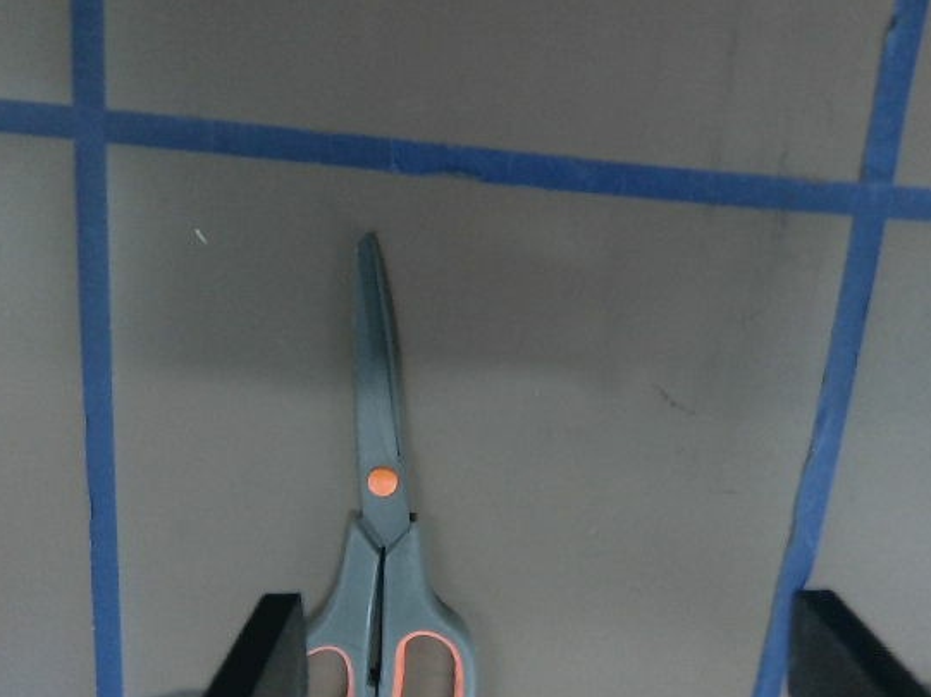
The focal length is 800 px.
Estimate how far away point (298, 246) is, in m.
0.251
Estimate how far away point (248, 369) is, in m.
0.262
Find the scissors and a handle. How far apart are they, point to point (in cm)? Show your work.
Scissors: pixel (381, 606), depth ≈ 27.9 cm
Handle: pixel (415, 615), depth ≈ 27.3 cm
Difference across the image ≈ 1.3 cm
Depth difference = 27.9 - 27.3 = 0.6 cm
Total distance = sqrt(difference across the image^2 + depth difference^2) = sqrt(1.3^2 + 0.6^2) = 1.4 cm
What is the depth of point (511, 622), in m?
0.281
